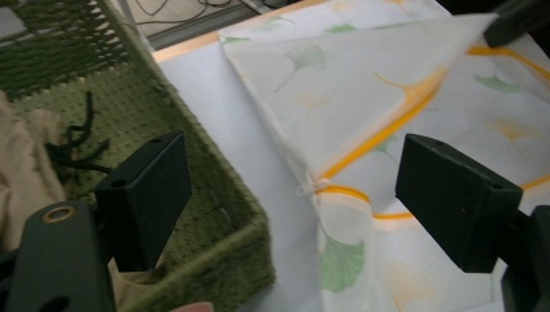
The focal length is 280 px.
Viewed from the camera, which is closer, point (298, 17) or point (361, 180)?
point (361, 180)

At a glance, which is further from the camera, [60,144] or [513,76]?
[513,76]

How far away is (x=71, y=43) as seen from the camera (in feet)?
1.178

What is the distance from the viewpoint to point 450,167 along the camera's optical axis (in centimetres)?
7.8

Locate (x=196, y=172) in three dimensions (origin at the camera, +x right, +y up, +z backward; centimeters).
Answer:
(-7.7, -1.6, -27.8)

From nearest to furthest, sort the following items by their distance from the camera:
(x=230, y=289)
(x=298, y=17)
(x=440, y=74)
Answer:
1. (x=230, y=289)
2. (x=440, y=74)
3. (x=298, y=17)

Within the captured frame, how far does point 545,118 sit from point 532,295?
0.403 m

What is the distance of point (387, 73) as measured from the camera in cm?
23.5

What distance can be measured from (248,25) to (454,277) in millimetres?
427

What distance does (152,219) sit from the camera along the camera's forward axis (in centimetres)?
7.6

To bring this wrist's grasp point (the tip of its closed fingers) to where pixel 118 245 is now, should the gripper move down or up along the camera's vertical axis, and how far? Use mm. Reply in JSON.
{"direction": "down", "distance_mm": 21}

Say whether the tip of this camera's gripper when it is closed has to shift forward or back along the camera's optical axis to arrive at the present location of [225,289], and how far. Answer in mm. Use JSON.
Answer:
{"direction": "forward", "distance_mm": 62}

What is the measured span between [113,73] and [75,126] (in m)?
0.117

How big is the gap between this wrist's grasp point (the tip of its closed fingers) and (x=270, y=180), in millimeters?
178

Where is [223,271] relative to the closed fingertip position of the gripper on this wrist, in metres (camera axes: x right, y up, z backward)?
(-0.037, -0.060, -0.039)

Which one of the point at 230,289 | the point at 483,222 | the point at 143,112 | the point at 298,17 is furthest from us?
the point at 298,17

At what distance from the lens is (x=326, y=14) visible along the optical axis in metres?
0.477

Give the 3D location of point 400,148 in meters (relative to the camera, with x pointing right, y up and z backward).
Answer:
(0.137, 0.008, -0.308)

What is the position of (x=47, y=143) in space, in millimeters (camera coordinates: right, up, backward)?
(-206, 11, -253)

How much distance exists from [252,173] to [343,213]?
12.3 cm

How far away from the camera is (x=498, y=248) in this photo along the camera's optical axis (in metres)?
0.071

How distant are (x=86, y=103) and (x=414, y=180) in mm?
369

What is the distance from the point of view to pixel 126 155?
300 millimetres

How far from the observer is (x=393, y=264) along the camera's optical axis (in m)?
0.236

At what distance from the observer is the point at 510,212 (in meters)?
0.069

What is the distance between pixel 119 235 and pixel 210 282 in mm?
95

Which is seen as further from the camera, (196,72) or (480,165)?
(196,72)
